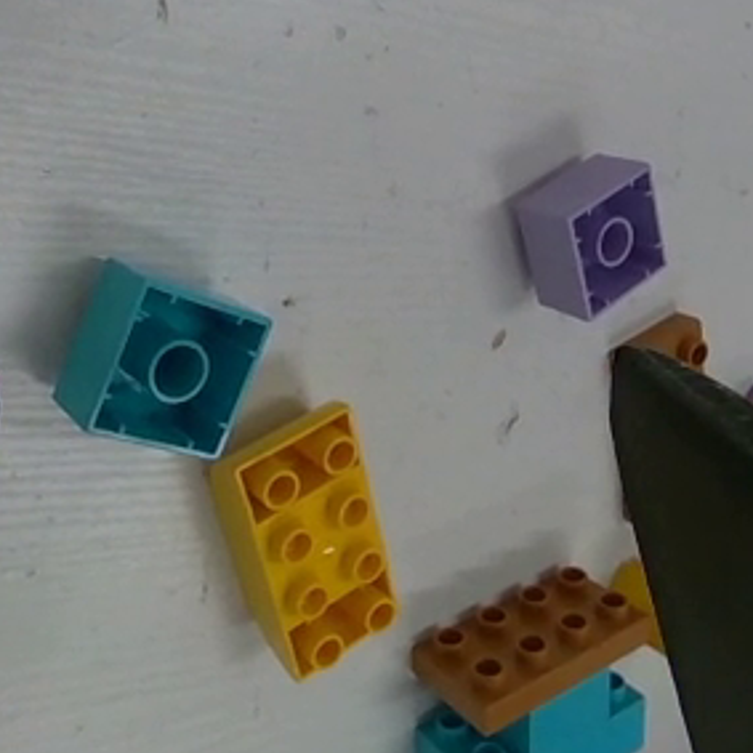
Imagine looking back at the camera from the far side of the scene. Would the yellow lego at (315, 536) be on your right or left compared to the teal lego at (163, 363)? Format: JSON
Answer: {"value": "left"}
After mirroring the image top-to-bottom, which would appear higher, the yellow lego at (315, 536) or the teal lego at (163, 363)? Format: JSON
Answer: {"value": "the yellow lego"}
Between the teal lego at (163, 363) and the yellow lego at (315, 536), which has the larger pixel column number, counting from the image's left edge: the yellow lego at (315, 536) or the teal lego at (163, 363)? Format: JSON
Answer: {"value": "the yellow lego"}
